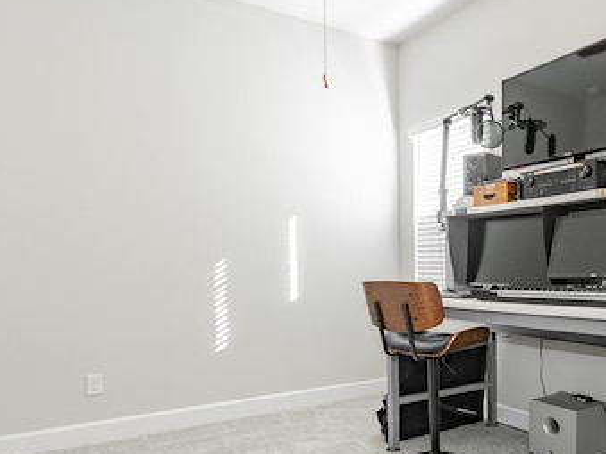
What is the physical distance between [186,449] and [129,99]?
2007 mm

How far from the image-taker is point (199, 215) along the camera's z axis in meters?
3.53

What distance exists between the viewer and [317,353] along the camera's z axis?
378 centimetres

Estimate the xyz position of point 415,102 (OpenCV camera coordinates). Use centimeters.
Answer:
(86, -93, 406)

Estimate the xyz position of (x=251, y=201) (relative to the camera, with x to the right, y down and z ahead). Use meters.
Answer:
(-0.32, -0.16, 3.68)

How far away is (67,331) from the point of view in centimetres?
319

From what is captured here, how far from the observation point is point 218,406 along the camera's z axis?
3444mm

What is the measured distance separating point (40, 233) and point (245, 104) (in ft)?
4.67

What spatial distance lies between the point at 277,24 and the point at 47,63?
4.66ft

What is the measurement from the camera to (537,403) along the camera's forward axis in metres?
2.41

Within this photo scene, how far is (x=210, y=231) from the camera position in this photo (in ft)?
11.7

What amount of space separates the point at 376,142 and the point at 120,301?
210cm

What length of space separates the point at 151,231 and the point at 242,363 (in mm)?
994

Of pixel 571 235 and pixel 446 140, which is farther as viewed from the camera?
pixel 446 140

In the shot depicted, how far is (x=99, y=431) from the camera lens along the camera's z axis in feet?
10.4

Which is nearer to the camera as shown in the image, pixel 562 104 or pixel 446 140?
pixel 562 104

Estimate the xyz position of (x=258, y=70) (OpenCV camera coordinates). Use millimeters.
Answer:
(-268, -1020, 3764)

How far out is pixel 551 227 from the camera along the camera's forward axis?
2415 mm

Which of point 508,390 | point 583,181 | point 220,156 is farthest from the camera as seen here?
point 220,156

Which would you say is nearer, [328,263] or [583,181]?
[583,181]

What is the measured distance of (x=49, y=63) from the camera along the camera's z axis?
325cm

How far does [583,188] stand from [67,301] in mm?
2724

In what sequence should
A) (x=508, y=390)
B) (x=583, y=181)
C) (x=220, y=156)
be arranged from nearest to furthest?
(x=583, y=181) < (x=508, y=390) < (x=220, y=156)
